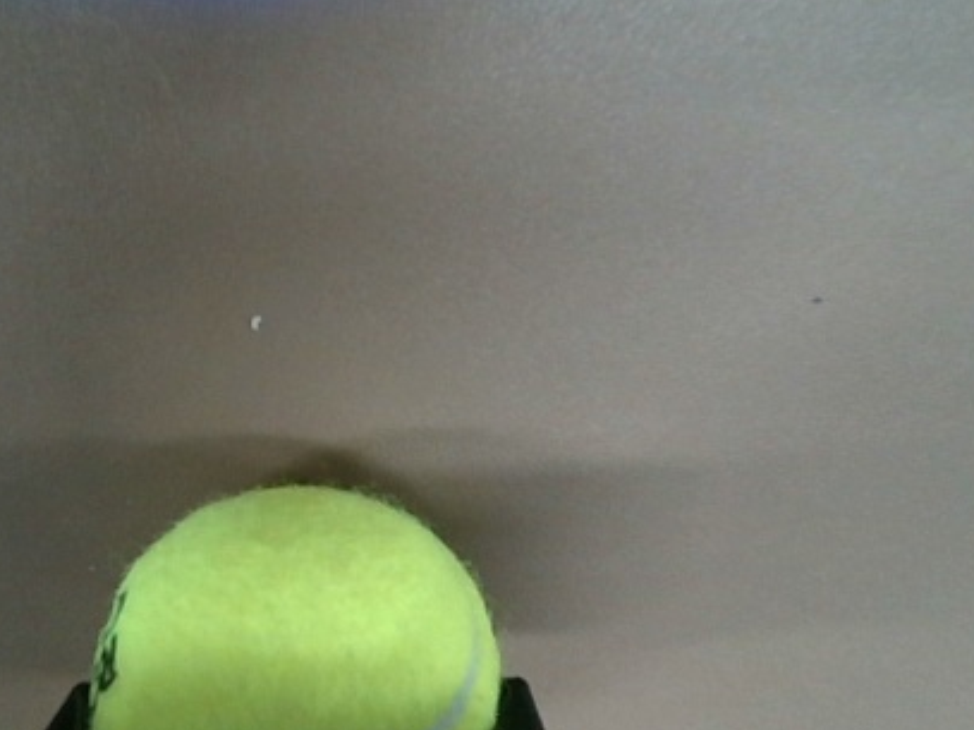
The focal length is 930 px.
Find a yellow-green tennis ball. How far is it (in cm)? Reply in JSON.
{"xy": [295, 690], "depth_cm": 12.3}
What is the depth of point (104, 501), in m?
0.17
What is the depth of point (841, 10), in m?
0.14
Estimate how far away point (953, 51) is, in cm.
13.8
